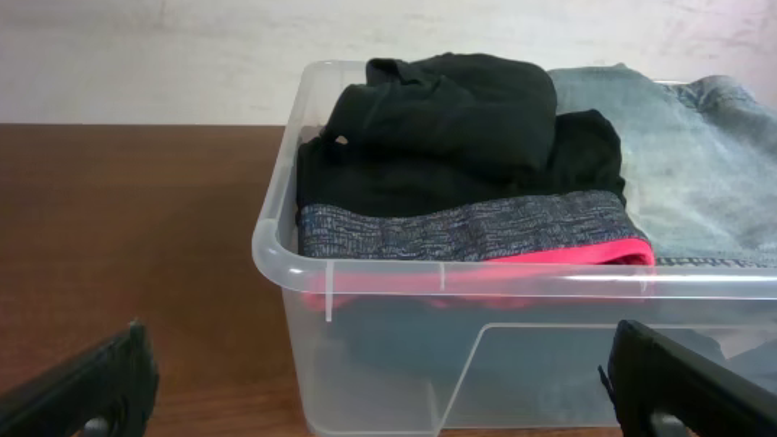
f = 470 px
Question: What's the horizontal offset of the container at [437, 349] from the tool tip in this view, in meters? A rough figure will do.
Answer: Best guess: 0.02 m right.

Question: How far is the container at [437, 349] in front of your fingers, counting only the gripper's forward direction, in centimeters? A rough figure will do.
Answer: It's 9 cm.

